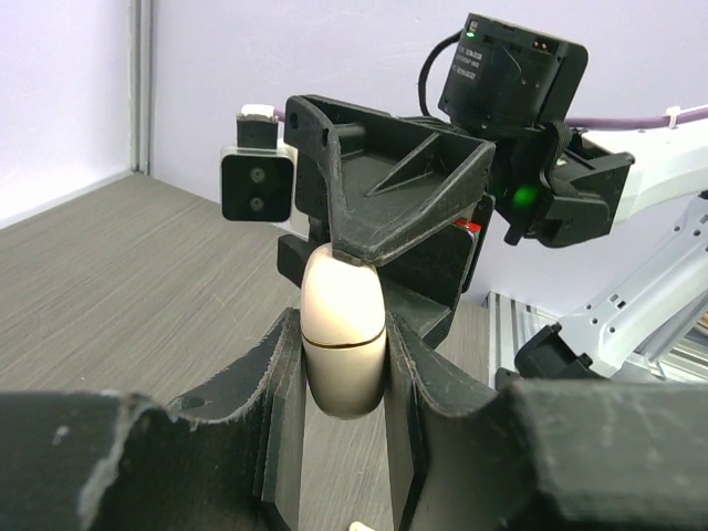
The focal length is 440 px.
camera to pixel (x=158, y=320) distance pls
Approx. 533 millimeters
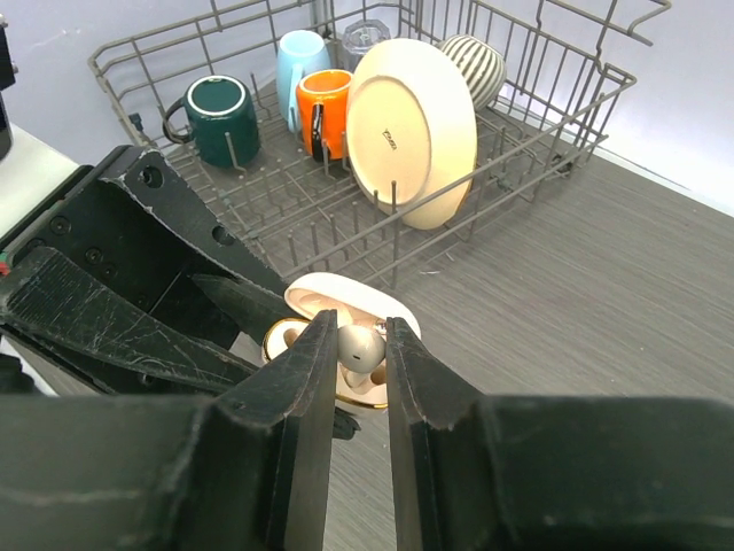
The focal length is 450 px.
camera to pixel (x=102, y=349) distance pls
Approx. 140 millimeters
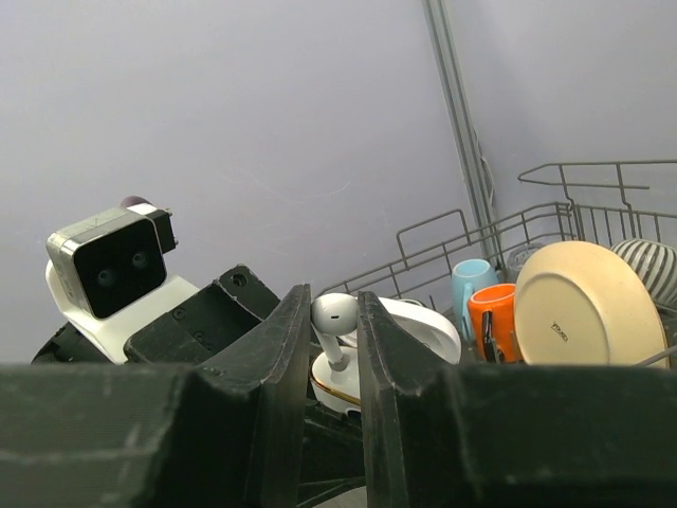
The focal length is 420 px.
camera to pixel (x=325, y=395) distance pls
Approx. 157 millimeters
